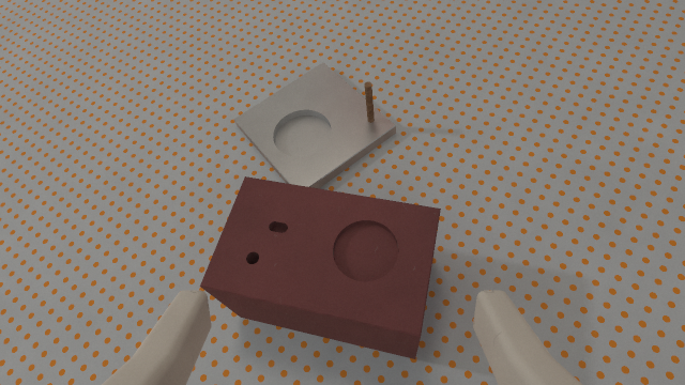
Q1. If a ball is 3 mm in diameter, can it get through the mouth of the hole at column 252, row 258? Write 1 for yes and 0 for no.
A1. 1

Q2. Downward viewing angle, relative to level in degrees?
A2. 60°

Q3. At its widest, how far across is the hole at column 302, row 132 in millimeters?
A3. 38 mm

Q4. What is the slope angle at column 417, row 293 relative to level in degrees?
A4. 0°

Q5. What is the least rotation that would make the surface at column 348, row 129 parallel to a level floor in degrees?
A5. 0°

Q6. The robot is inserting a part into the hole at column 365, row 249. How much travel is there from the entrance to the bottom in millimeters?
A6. 4 mm

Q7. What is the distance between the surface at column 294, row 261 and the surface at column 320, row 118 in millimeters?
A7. 133 mm

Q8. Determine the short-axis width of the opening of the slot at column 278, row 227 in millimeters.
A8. 5 mm

